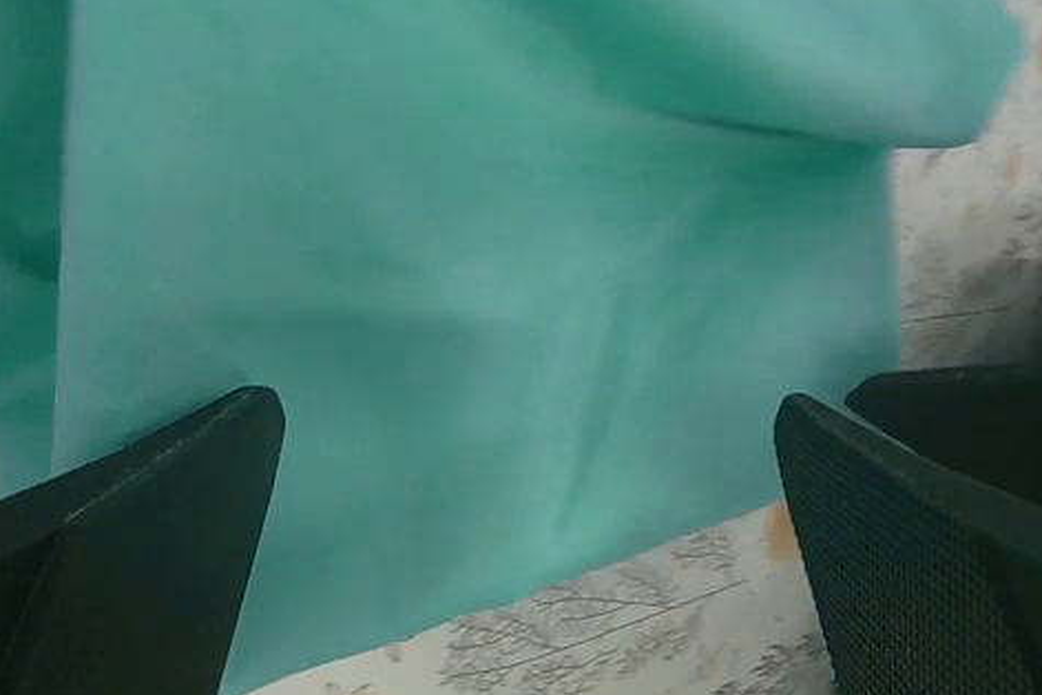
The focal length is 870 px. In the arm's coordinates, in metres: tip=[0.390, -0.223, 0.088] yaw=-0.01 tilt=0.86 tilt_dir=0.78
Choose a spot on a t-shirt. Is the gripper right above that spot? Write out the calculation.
T-shirt: at (483, 187)
Going straight down, the gripper lands at: (393, 342)
Offset right in the picture: about 0.026 m
Offset up in the picture: about 0.028 m
Picture right, in the arm's axes = (cos(yaw), sin(yaw)) = (cos(-0.01), sin(-0.01)) = (1.000, -0.010)
Picture up, in the arm's axes = (-sin(yaw), cos(yaw)) = (0.010, 1.000)
Move = offset right * picture right + offset up * picture up = 0.026 * (1.000, -0.010) + 0.028 * (0.010, 1.000) = (0.026, 0.028) m
Target = tip + move = (0.390, -0.223) + (0.026, 0.028) = (0.416, -0.195) m
Distance to move = sqrt(0.026^2 + 0.028^2) = 0.038 m
Lined up (within 0.02 m)? 0.038 >= 0.02, so no
